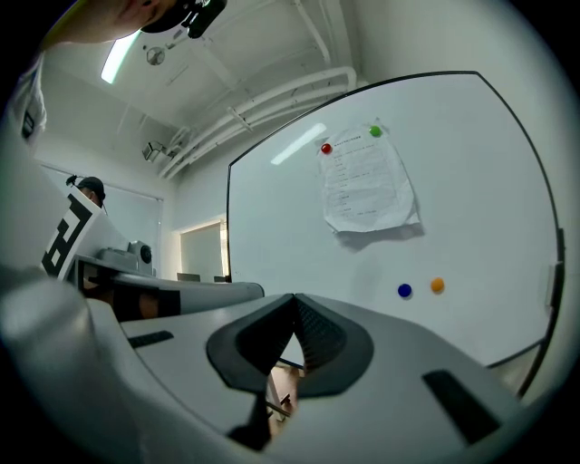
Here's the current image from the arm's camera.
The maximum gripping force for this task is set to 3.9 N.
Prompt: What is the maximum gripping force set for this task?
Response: 3.9 N.

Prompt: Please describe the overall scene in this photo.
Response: A wide-angle view from a gripper shows an indoor room with pale walls, ceiling pipes and a bright ceiling light. A large board holding a sheet of paper and several round magnets fills much of the right side. A person wearing a dark cap is partly visible at the left.

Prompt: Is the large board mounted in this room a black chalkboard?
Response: No, it is a whiteboard.

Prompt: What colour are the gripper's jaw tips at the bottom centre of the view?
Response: The gripper's jaw tips are black.

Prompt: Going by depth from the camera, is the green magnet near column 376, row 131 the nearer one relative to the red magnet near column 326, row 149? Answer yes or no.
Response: Yes

